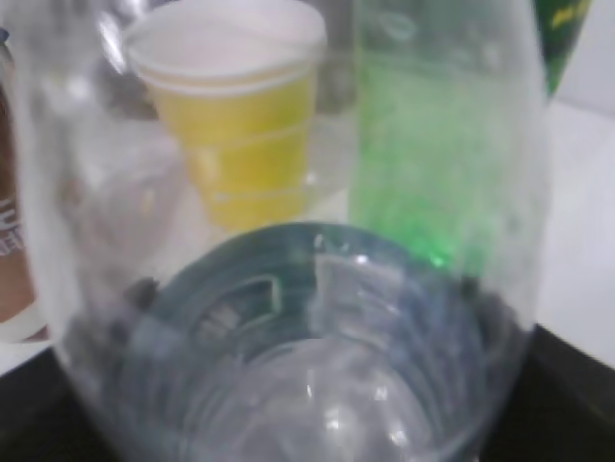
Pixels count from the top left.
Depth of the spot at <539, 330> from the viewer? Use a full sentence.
From the viewpoint of this photo, the spot at <539, 330> is 9.0 cm away.
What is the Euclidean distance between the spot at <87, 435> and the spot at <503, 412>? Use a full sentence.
The spot at <87, 435> and the spot at <503, 412> sit about 7.4 cm from each other.
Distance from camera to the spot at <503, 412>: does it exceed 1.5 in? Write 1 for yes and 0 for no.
1
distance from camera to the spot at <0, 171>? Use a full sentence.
The range from the camera to the spot at <0, 171> is 13.0 cm.
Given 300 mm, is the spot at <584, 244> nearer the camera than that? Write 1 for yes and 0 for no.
1
